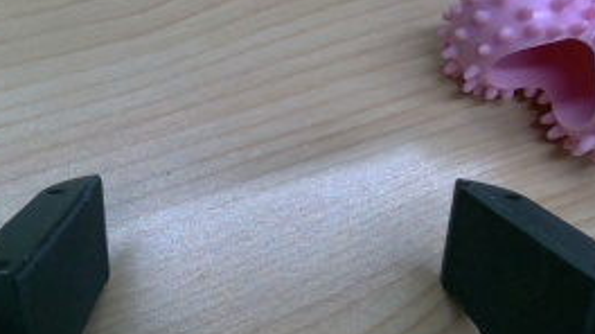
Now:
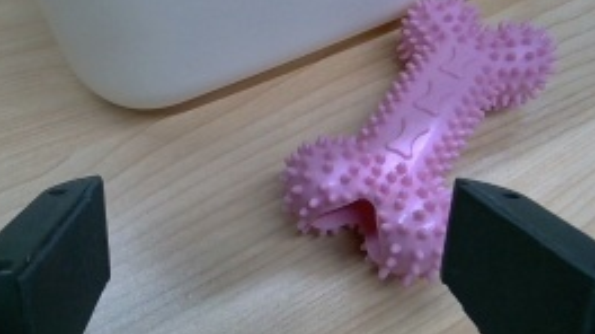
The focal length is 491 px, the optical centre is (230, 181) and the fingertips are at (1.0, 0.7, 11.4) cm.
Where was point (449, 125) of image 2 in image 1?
out of view
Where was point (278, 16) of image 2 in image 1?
out of view
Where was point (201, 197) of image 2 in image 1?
[326, 41]
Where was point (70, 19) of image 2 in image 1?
out of view
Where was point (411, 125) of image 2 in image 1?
out of view
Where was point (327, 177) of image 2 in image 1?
[532, 0]
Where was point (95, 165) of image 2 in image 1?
out of view
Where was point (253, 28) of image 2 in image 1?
out of view
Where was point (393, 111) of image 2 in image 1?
out of view
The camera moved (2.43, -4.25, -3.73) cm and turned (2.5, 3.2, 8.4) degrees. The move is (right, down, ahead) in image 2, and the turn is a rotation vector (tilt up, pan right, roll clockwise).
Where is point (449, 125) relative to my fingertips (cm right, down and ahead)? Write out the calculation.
Match in image 1: out of view, so can't triangulate
Depth by eye ≈ 15.9 cm
Right of the camera = (x − centre x) × depth / focal length = (449 − 230) × 15.9 / 491 = 7.1 cm
Down from the camera = (y − centre y) × depth / focal length = (125 − 181) × 15.9 / 491 = -1.8 cm
Offset = (right, down, depth) − fingertips = (7.1, -1.8, 15.9) − (1.0, 0.7, 11.4) = (6.1, -2.5, 4.5) cm
Would closing now pinch that exact spot? no
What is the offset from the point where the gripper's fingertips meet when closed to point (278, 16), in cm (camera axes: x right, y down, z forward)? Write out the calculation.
Match in image 1: out of view, so can't triangulate
Depth by eye ≈ 17.7 cm
Right of the camera = (x − centre x) × depth / focal length = (278 − 230) × 17.7 / 491 = 1.7 cm
Down from the camera = (y − centre y) × depth / focal length = (16 − 181) × 17.7 / 491 = -5.9 cm
Offset = (right, down, depth) − fingertips = (1.7, -5.9, 17.7) − (1.0, 0.7, 11.4) = (0.7, -6.6, 6.3) cm
Would closing now pinch that exact spot? no
